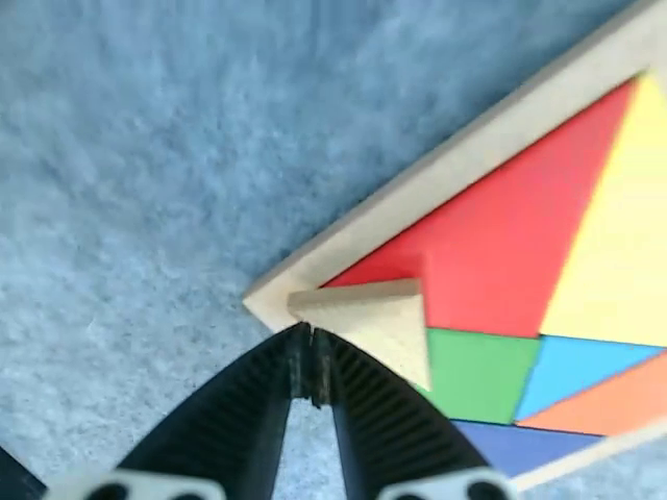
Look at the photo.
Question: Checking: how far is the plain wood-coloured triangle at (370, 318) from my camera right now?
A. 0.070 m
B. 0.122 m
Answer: B.

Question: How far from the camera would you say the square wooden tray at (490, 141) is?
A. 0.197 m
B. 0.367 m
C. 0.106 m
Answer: C.

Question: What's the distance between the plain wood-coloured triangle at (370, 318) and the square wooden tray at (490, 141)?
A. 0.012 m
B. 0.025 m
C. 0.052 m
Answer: C.

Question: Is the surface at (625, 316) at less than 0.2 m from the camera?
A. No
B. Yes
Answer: B.

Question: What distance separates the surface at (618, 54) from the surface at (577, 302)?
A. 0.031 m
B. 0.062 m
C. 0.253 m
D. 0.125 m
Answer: B.

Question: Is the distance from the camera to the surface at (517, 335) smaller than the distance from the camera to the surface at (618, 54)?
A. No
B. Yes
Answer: A.

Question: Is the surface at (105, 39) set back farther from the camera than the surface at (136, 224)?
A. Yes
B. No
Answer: B.

